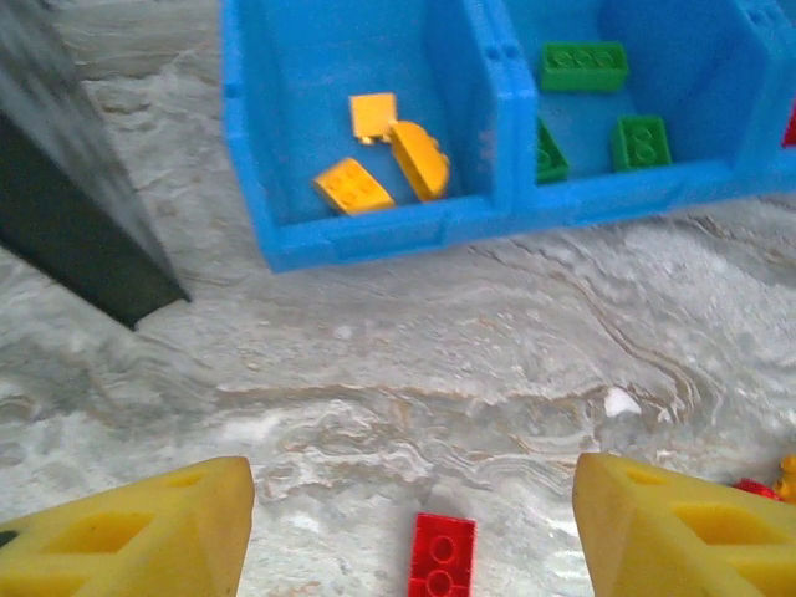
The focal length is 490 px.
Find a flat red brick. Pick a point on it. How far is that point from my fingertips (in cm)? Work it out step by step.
Where the fingertips would meet: pixel (410, 482), depth: about 9.3 cm
Flat red brick: pixel (442, 555), depth: about 25.1 cm
Ahead = object depth - fingertip depth = 25.1 - 9.3 = 15.8 cm
Right of the fingertips: about 1.8 cm
Down from the fingertips: about 9.7 cm
Distance = sqrt(ahead^2 + right^2 + down^2) = sqrt(15.8^2 + 1.8^2 + 9.7^2) = 18.6 cm
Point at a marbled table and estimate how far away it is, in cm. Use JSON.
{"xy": [374, 374], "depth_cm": 31.0}
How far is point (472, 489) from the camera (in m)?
0.283
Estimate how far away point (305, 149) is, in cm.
37.4
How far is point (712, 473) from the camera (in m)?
0.284
